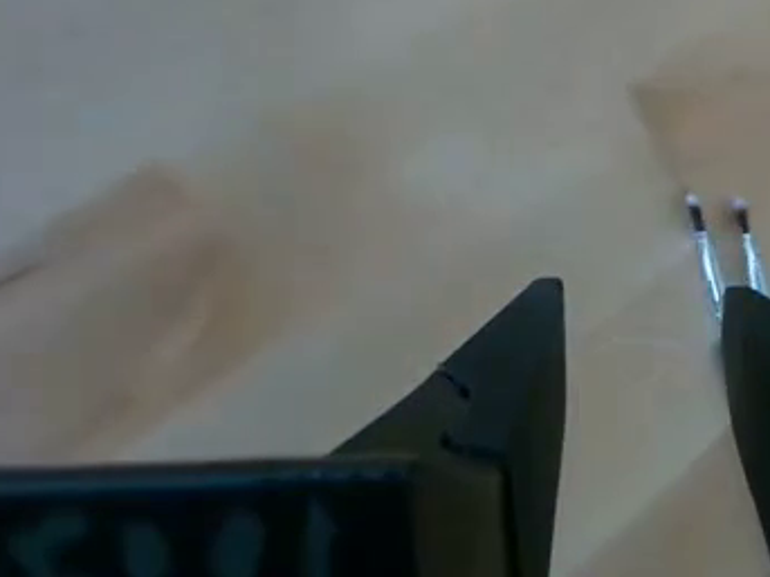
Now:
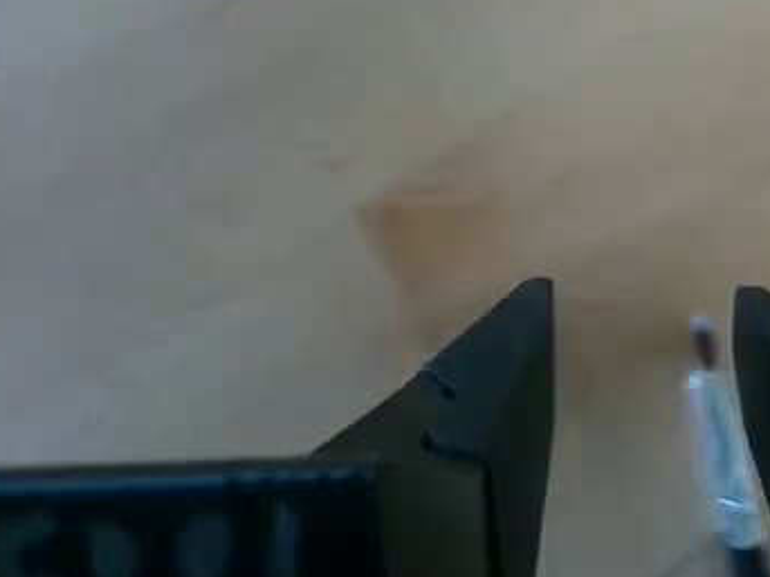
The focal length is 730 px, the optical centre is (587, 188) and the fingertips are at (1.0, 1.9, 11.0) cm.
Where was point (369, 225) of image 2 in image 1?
[633, 96]
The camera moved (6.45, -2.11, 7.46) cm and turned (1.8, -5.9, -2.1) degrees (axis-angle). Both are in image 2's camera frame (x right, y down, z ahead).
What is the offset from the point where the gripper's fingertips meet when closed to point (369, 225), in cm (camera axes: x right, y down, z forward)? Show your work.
In image 1: (633, 96)
Lens distortion: small
Corrected for the turn = (633, 96) rotated by (-1.8, 5.9, 2.1) degrees = (712, 121)
Shift in x = 712 - 369 = 343 px
Pixels from centre = 712 - 587 = 125 px
Depth = (focal length · move right - pixels from centre · move ahead) / shift = (730 · 6.45 - 125 · 7.46) / 343 = (4708.5 - 932.5) / 343 = 3776 / 343 = 11.0 cm
Right of the camera = (x - centre x) · depth / focal length = (369 - 587) · 11.0 / 730 = -3.3 cm
Down from the camera = (y - centre y) · depth / focal length = (225 - 188) · 11.0 / 730 = 0.6 cm
From the fingertips = (right, down, depth) - fingertips = (-3.3, 0.6, 11.0) - (1.0, 1.9, 11.0) = (-4.3, -1.3, 0.0) cm
Would closing now pinch that exact spot? maybe
